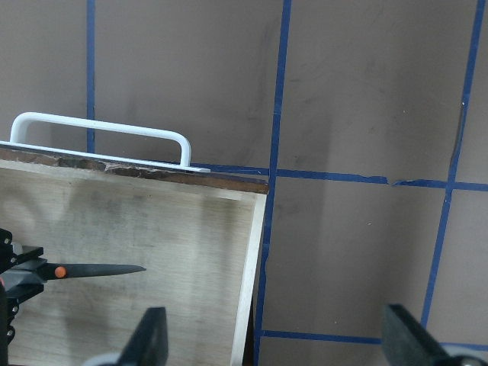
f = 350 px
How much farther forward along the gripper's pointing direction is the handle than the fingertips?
~6.5 inches.
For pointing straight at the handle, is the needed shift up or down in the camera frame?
Up.
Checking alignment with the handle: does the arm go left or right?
Left.
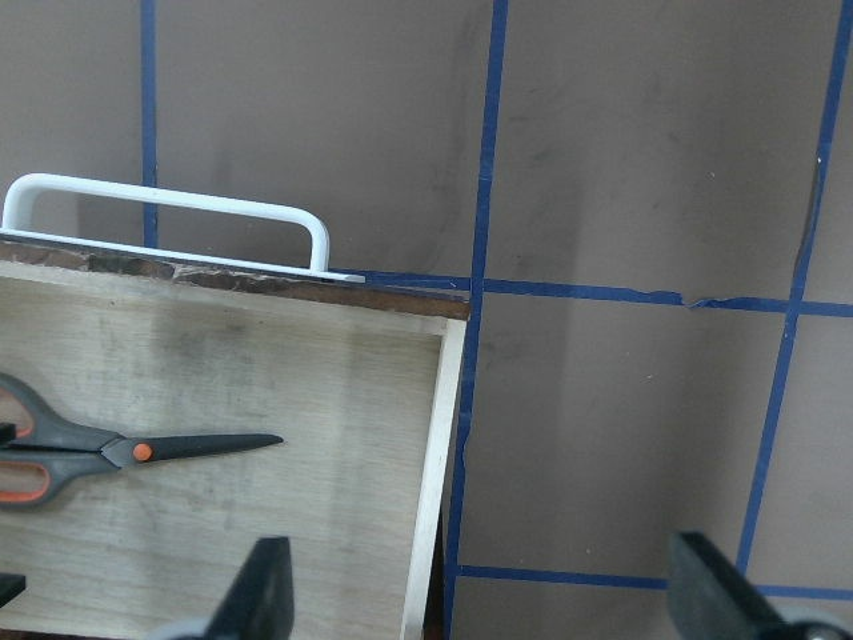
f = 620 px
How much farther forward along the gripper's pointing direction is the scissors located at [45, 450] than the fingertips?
~7.3 inches.
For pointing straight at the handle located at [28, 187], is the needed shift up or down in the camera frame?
Up.
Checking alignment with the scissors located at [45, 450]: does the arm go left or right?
Left.
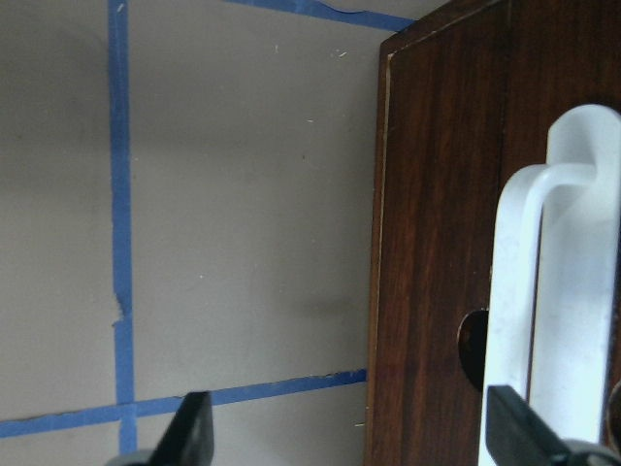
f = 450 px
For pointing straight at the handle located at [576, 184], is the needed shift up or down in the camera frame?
Up.
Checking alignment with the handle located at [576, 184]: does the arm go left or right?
Right.
